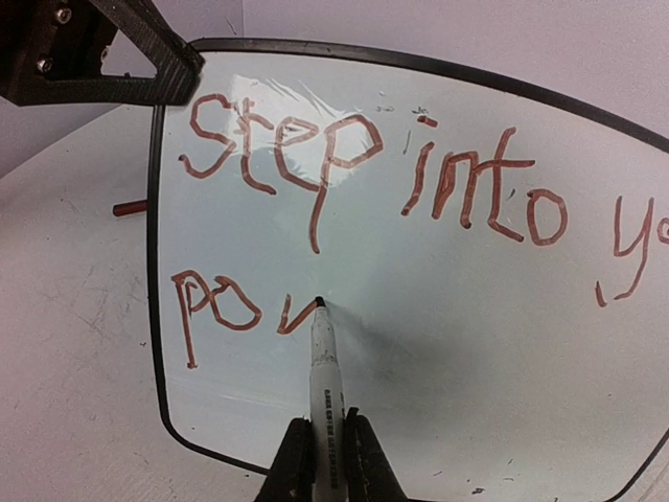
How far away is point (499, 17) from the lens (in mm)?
391

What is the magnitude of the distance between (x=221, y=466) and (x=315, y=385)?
0.150 meters

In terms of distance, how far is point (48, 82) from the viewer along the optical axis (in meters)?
0.099

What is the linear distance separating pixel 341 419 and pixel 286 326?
61 millimetres

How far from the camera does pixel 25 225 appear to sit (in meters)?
0.323

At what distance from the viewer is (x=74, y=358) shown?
0.752 feet

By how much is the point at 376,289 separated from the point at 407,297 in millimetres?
12

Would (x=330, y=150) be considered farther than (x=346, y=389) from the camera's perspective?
No

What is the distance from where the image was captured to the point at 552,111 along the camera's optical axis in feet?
0.336

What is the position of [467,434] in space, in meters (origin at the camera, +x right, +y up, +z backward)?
(0.065, -0.084, -0.139)

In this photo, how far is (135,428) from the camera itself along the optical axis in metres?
0.202

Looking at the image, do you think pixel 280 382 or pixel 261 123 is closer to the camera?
pixel 261 123

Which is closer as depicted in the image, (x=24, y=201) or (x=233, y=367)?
(x=233, y=367)

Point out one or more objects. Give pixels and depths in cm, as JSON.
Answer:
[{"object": "whiteboard", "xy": [450, 345], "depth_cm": 13.1}, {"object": "marker", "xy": [322, 361], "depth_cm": 10.4}]

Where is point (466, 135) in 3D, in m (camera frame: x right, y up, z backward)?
(0.049, 0.039, -0.112)

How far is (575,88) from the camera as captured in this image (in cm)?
38.6

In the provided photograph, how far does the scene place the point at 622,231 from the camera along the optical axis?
106 mm

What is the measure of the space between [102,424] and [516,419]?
10.08 inches
